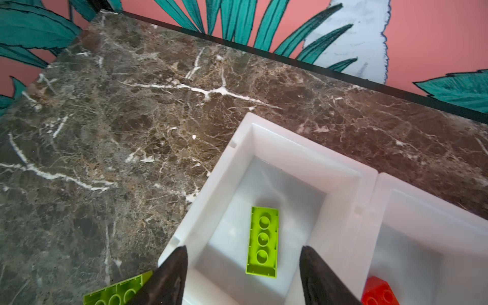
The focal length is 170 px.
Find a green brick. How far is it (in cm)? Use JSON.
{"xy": [263, 235], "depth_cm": 18.7}
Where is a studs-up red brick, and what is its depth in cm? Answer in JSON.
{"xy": [378, 294], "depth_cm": 15.2}
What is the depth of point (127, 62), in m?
0.318
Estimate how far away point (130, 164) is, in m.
0.248
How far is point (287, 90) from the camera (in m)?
0.264
